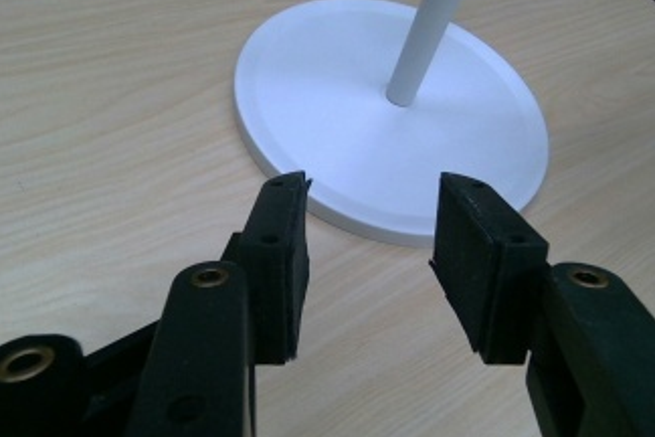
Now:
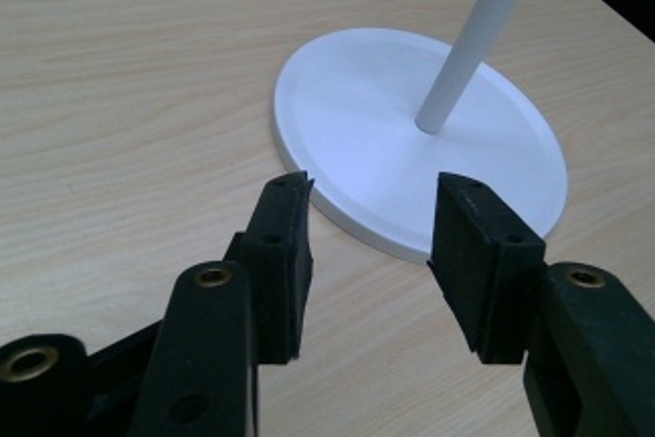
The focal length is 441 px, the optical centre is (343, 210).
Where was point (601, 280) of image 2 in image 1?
on the gripper
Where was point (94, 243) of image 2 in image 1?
[46, 242]
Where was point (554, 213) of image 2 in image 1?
[534, 184]
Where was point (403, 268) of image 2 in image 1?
[374, 248]
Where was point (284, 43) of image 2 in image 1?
[247, 19]
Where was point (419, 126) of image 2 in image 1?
[390, 99]
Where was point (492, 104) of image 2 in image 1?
[469, 71]
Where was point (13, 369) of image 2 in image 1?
on the gripper
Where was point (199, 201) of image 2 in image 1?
[157, 191]
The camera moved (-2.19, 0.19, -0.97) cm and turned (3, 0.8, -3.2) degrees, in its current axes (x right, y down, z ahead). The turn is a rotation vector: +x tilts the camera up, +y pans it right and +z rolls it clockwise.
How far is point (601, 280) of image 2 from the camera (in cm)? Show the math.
Match in image 1: it moves with the camera, so can't triangulate
Estimated depth ≈ 7.3 cm
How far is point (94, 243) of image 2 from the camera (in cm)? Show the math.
Match in image 1: (46, 242)
Lens distortion: small
With the camera's turn undone = (46, 242) rotated by (-3, -0.8, 3.2) degrees = (34, 249)
Shift in x = 34 − 94 = -60 px
Pixels from centre = 34 − 343 = -309 px
Depth = (focal length × move right − pixels from centre × move ahead) ÷ shift = (441 × (-2.19) − (-309) × (-0.97)) ÷ (-60) = (-965.79 − 299.73) ÷ (-60) = -1265.52 ÷ (-60) = 21.1 cm
